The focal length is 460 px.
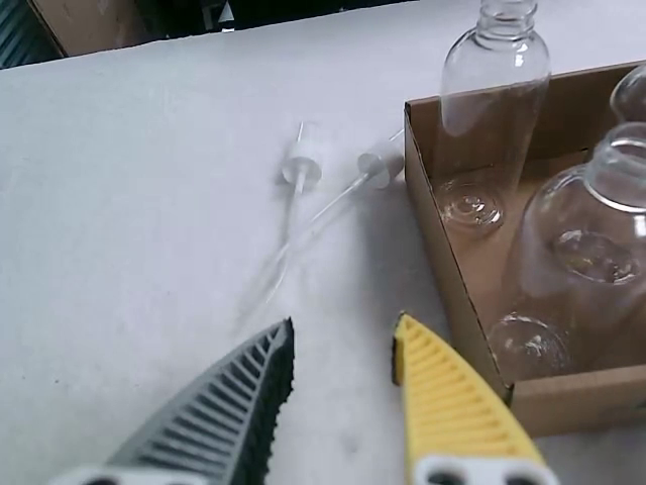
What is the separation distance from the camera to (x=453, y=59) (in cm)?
17.7

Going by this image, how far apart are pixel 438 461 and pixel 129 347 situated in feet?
0.541

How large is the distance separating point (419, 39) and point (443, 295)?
0.683 feet

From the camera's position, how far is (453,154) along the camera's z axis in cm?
21.0

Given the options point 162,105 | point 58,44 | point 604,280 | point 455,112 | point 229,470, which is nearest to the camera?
point 229,470

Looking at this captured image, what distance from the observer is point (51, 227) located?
257 millimetres

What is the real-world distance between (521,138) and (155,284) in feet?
0.598

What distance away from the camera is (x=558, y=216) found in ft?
0.432

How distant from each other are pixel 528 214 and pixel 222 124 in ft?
0.684

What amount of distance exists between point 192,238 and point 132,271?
3.4cm

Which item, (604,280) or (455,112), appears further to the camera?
(455,112)

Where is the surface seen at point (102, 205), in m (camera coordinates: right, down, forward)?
(-0.120, -0.018, 0.263)

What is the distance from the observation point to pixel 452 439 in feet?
0.316

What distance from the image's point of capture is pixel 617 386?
13.8cm

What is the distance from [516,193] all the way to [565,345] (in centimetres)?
8.7

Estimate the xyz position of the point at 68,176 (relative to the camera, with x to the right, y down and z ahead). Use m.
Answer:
(-0.148, -0.037, 0.280)

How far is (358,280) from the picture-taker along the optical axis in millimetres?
223

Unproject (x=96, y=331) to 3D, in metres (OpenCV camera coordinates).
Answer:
(-0.102, 0.044, 0.218)

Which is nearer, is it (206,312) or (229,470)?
(229,470)

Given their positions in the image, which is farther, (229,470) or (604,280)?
(604,280)

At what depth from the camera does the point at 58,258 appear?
24.5 cm

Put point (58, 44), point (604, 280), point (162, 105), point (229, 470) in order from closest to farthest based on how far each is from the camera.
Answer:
1. point (229, 470)
2. point (604, 280)
3. point (162, 105)
4. point (58, 44)

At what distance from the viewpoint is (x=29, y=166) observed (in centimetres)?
28.8
